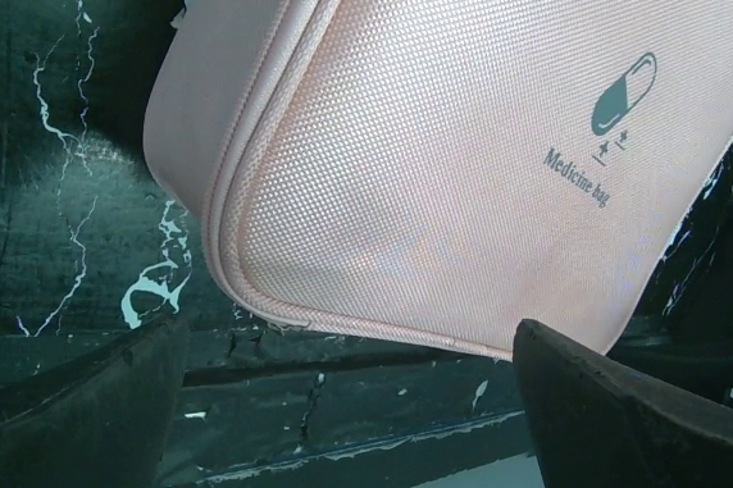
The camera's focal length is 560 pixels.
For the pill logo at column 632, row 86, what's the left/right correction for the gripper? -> 4.1 inches to the right.
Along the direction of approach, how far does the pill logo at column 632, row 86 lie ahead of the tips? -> Approx. 3.9 inches.
